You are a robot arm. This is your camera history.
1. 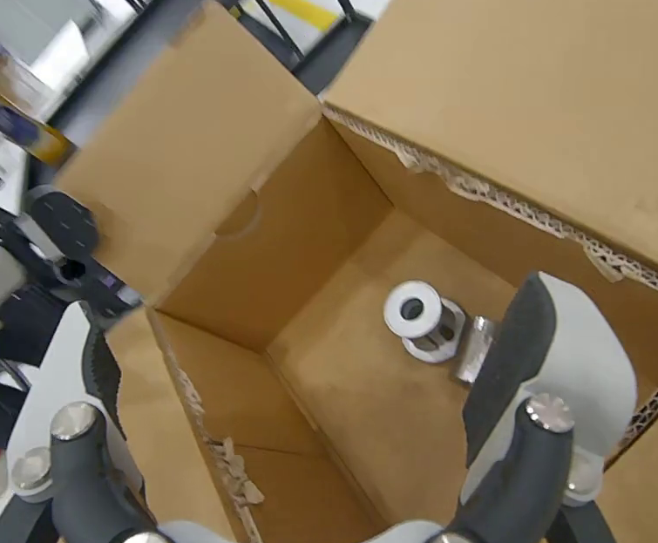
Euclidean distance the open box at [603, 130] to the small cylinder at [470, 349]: 19 cm
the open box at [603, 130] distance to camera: 20 cm
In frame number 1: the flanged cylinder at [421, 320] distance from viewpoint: 32 cm
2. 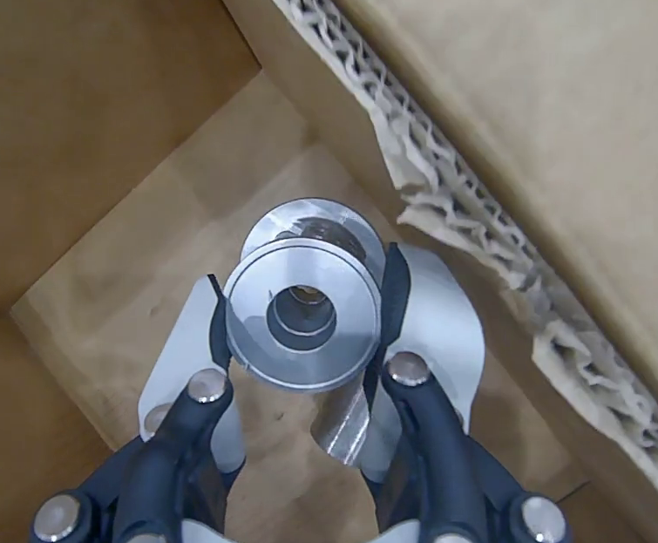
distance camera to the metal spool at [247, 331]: 11 cm
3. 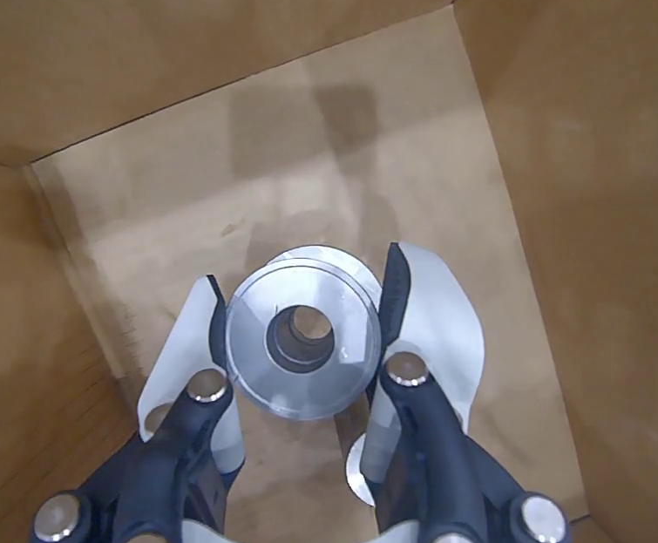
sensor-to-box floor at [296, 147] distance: 20 cm
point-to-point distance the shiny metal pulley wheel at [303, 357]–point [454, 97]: 15 cm
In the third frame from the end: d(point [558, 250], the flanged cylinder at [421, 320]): 12 cm
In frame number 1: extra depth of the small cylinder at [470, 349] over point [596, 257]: 14 cm
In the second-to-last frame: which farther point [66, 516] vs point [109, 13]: Point [109, 13]
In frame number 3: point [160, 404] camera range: 9 cm
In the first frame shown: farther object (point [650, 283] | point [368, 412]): Point [368, 412]
